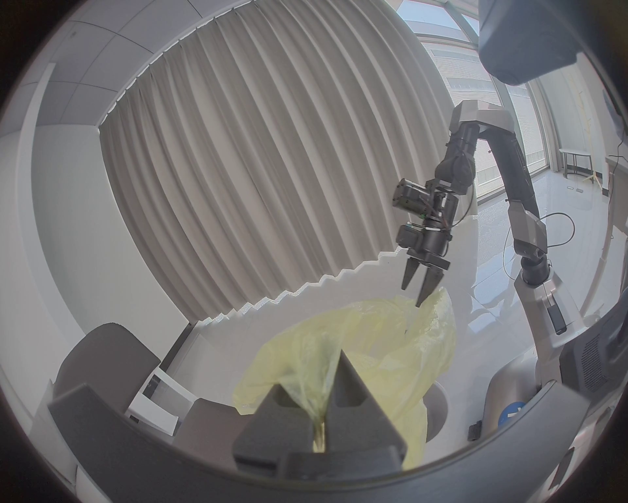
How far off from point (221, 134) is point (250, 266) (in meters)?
1.16

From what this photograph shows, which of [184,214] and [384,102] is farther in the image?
[184,214]

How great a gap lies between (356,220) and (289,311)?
92.1 cm

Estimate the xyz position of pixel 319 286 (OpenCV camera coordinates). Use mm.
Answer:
(50, 303, 1474)

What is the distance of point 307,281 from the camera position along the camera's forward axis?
1.62 meters

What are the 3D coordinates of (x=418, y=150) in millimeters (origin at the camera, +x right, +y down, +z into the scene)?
(917, -887, 1199)

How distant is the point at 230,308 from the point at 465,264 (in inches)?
85.70

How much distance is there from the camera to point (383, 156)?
1149 millimetres

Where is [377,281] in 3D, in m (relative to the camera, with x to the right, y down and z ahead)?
(0.475, 0.219, 1.200)

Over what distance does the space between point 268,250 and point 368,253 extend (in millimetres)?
879

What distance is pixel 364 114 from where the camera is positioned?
3.377 ft

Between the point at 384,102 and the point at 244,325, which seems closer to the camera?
the point at 384,102

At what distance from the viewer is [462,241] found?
1103 millimetres

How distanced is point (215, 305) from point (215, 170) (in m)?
1.37

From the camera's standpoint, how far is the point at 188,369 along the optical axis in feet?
3.62

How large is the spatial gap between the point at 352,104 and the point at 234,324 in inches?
84.86

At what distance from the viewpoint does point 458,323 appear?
633 millimetres

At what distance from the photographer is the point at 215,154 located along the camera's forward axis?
1.10 meters

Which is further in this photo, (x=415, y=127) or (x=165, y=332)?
(x=165, y=332)

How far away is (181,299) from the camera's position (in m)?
1.68

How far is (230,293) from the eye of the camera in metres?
1.63
